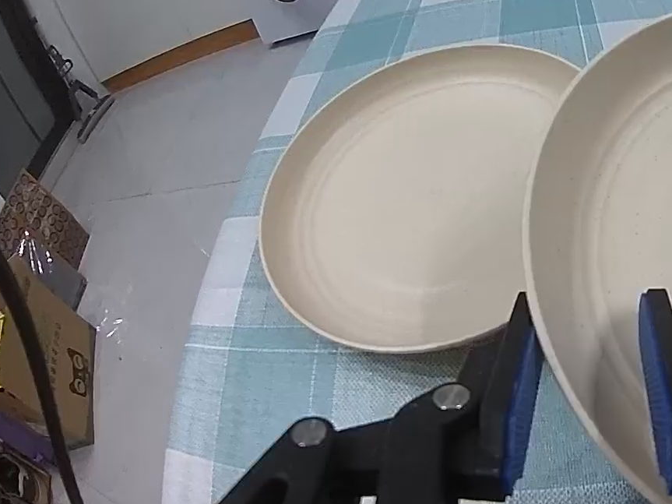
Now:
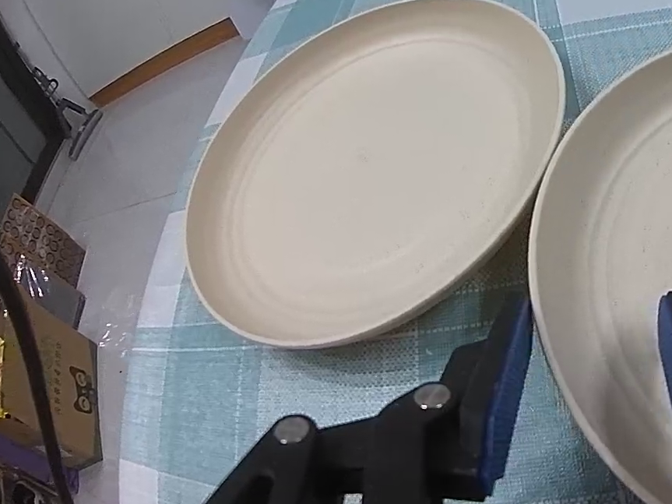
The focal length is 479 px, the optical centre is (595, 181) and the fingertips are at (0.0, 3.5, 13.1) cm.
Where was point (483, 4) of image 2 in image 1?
[545, 56]
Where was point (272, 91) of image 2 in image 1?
[341, 112]
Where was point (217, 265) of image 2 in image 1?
[294, 273]
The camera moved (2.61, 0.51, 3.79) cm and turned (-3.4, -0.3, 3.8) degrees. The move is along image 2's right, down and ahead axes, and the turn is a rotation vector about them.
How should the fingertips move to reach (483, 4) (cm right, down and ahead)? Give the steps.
Match in image 1: (545, 56)
Lens distortion: too large to triangulate
Depth by eye: about 22.9 cm
Right of the camera: about -5.7 cm
Down from the camera: about -9.1 cm
From the fingertips = (right, down, depth) - fingertips = (-5.7, -9.1, 22.9) - (0.0, 3.5, 13.1) = (-5.7, -12.6, 9.8) cm
Between the fingers? no
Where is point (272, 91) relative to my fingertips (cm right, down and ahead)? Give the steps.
Match in image 1: (341, 112)
Lens distortion: too large to triangulate
Depth by eye: about 22.5 cm
Right of the camera: about -18.5 cm
Down from the camera: about -5.1 cm
From the fingertips = (right, down, depth) - fingertips = (-18.5, -5.1, 22.5) - (0.0, 3.5, 13.1) = (-18.5, -8.6, 9.4) cm
Between the fingers? no
